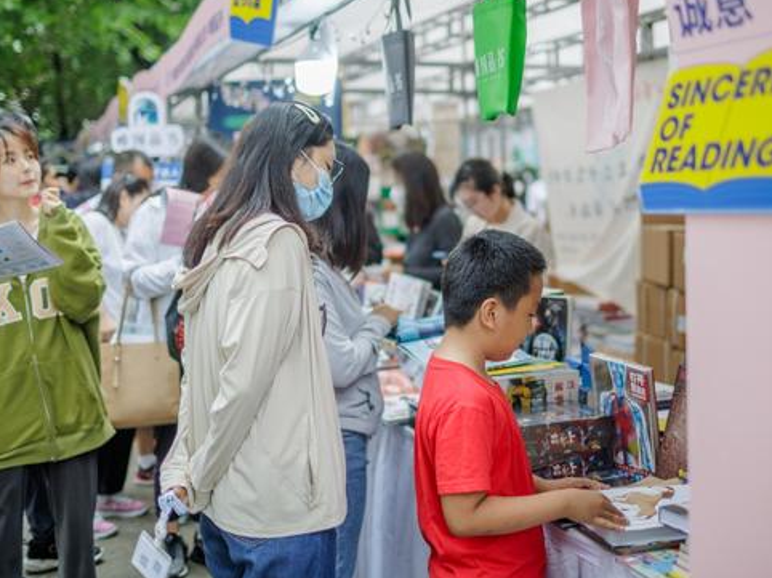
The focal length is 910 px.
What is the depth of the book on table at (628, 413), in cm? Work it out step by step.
Endpoints: (620, 358), (627, 470)
Actual size ≈ 32.4 cm
Size in the image = √((627 - 620)² + (470 - 358)²) = 112 px
Depth = focal length × actual size / size in the image = 910 × 32.4 / 112 = 263.2 cm
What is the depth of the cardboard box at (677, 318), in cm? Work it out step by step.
Endpoints: (675, 288), (677, 348)
Actual size ≈ 37.1 cm
Size in the image = √((677 - 675)² + (348 - 288)²) = 60 px
Depth = focal length × actual size / size in the image = 910 × 37.1 / 60 = 562.7 cm
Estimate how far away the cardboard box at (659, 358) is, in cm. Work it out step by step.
Endpoints: (636, 337), (684, 358)
Actual size ≈ 33.5 cm
Size in the image = √((684 - 636)² + (358 - 337)²) = 52 px
Depth = focal length × actual size / size in the image = 910 × 33.5 / 52 = 586.2 cm
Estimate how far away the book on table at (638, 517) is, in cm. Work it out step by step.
Endpoints: (586, 534), (686, 534)
Actual size ≈ 23.7 cm
Size in the image = 686 - 586 = 100 px
Depth = focal length × actual size / size in the image = 910 × 23.7 / 100 = 215.7 cm
